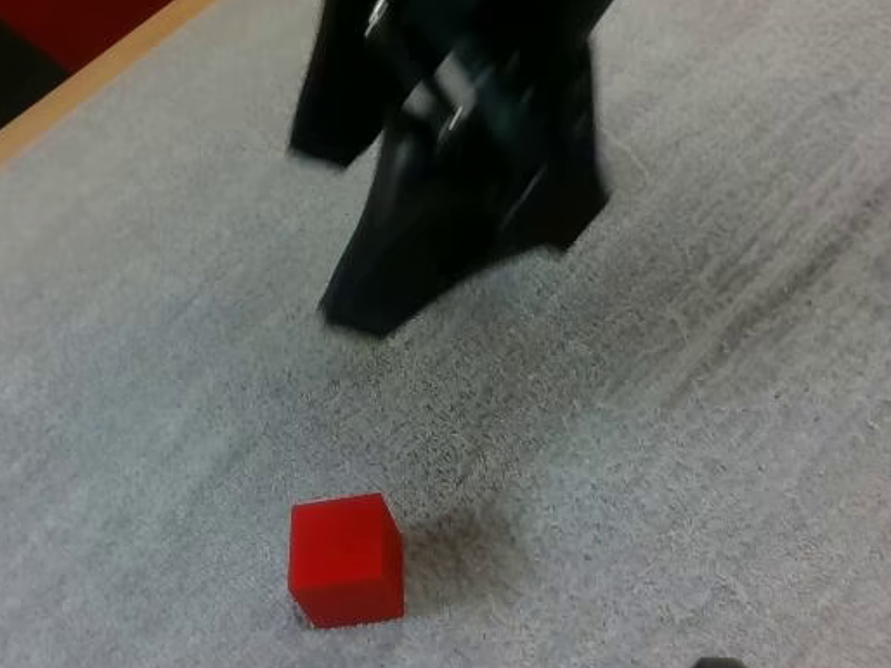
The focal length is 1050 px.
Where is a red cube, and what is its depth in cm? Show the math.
Location: (345, 542)
Opposite edges: (336, 501), (353, 623)
Size in pixels = sqrt((353 - 336)**2 + (623 - 501)**2) = 123 px
Physical size ~ 5.0 cm
Distance = focal length * physical size / size in pixels = 1050 * 5.0 / 123 = 42.7 cm
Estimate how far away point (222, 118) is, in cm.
63.3
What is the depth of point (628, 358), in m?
0.483
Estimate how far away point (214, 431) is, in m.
0.500
